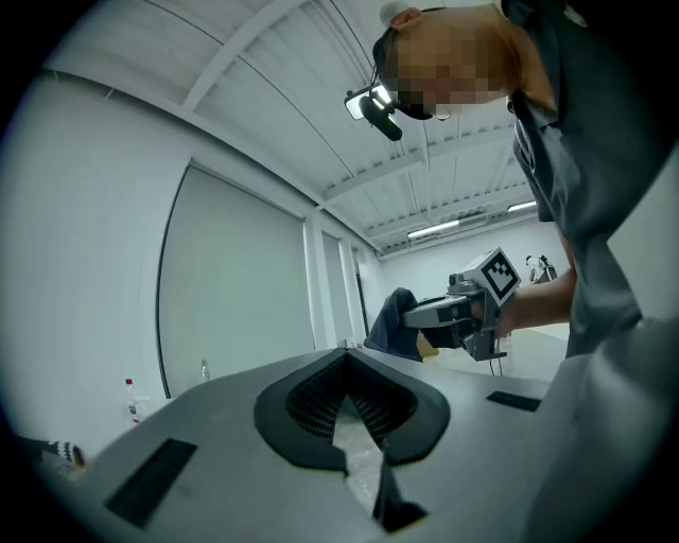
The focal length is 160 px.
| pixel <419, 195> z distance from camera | 7 ft |
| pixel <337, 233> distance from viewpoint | 8 ft |
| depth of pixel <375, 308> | 10 ft |
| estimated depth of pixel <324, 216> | 7 ft |
